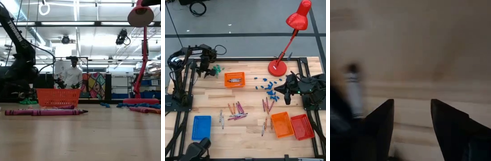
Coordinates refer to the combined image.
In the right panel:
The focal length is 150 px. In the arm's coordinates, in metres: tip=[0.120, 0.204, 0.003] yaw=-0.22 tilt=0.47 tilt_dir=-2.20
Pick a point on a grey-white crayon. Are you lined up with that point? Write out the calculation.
Grey-white crayon: at (353, 94)
Going straight down, the gripper lands at: (417, 93)
Offset right in the picture: about -0.057 m
Offset up in the picture: about -0.011 m
Picture right, in the arm's axes = (cos(yaw), sin(yaw)) = (cos(-0.22), sin(-0.22)) = (0.976, -0.218)
Picture up, in the arm's axes = (-sin(yaw), cos(yaw)) = (0.218, 0.976)
Move = offset right * picture right + offset up * picture up = -0.057 * (0.976, -0.218) + (-0.011) * (0.218, 0.976) = (-0.058, 0.002) m
Target = tip + move = (0.120, 0.204) + (-0.058, 0.002) = (0.062, 0.206) m
Length of the move = sqrt((-0.058)^2 + 0.002^2) = 0.058 m
Lined up (within 0.02 m)? 0.058 >= 0.02, so no
